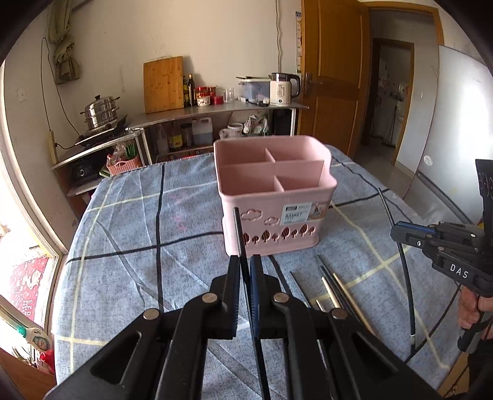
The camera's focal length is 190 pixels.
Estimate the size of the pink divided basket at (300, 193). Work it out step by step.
Real size ~ 17.0 cm
Edges: (271, 136), (285, 251)
Size in pixels = sqrt((285 - 271)**2 + (251 - 136)**2) = 116 px
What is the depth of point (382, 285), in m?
0.21
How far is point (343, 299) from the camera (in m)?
0.21
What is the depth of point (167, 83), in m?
1.09
